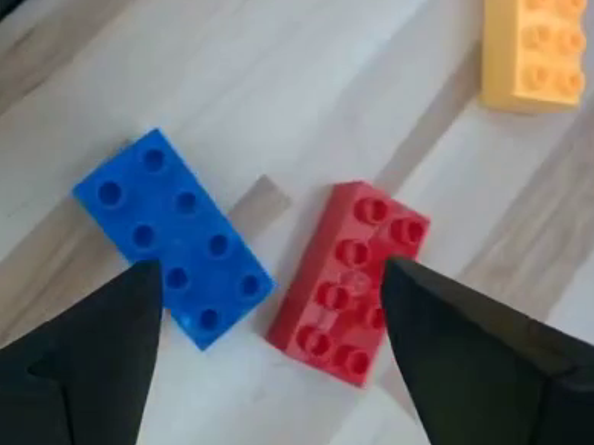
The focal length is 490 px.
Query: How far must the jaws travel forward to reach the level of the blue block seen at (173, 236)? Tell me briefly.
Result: 39 mm ahead.
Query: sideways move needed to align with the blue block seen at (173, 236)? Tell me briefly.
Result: 27 mm left or so.
